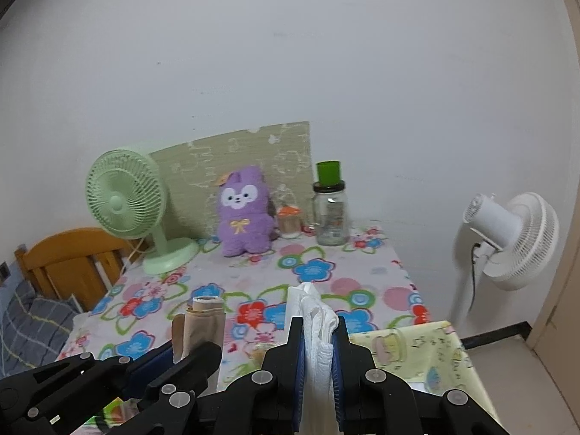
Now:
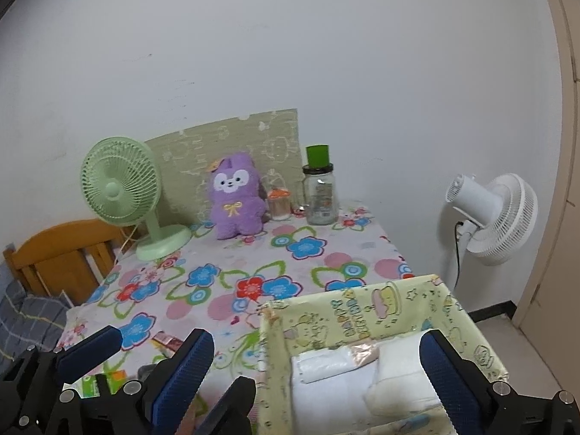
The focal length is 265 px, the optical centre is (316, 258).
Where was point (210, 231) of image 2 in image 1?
[217, 247]
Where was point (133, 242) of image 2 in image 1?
[140, 254]
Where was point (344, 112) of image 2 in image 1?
[358, 125]
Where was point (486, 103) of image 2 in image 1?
[507, 117]
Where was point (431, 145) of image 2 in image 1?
[450, 162]
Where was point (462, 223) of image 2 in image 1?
[479, 245]
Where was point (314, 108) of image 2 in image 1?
[326, 121]
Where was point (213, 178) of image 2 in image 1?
[221, 193]
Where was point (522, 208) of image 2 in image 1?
[542, 231]
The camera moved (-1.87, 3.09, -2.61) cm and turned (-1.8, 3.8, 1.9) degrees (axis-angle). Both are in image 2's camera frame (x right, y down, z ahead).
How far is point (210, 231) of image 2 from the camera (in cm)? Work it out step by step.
In image 1: (217, 247)
Lens distortion: too large to triangulate
Estimated depth ≈ 67.2 cm
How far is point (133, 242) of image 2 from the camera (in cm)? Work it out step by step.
In image 1: (140, 254)
Lens distortion: too large to triangulate
Estimated depth ≈ 69.5 cm
